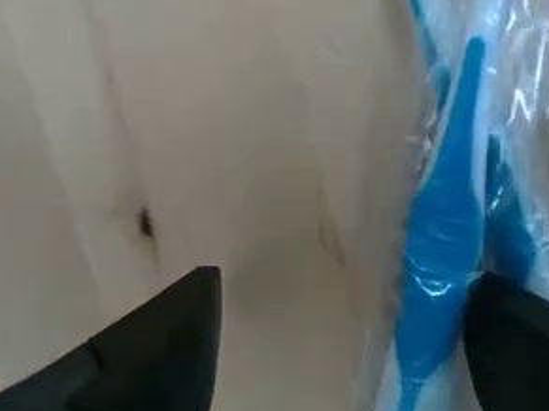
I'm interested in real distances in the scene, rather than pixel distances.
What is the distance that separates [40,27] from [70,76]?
0.010 m

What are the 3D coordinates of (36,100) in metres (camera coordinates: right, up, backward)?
(-0.043, 0.019, -0.111)

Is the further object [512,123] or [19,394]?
[512,123]

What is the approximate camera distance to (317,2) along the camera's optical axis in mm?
106

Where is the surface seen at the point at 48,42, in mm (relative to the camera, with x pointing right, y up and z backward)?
(-40, 29, -109)

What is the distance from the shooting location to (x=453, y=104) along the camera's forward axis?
0.338ft

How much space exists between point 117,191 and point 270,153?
2.9 centimetres

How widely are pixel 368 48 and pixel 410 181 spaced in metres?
0.025

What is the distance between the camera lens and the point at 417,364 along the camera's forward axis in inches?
4.25

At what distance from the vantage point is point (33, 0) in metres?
0.109

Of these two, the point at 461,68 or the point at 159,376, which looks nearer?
the point at 159,376

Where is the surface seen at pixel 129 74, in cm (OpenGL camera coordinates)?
(-2.6, 2.3, -10.9)

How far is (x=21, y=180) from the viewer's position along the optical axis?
4.43 inches

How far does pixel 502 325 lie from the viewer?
0.293ft

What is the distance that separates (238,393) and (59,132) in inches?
2.29

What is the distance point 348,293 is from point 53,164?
0.192ft

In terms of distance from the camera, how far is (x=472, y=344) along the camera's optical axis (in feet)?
0.331

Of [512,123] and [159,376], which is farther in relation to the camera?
[512,123]

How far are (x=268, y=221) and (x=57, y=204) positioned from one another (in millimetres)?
39

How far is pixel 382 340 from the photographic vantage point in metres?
0.113

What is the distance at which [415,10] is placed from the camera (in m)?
0.105
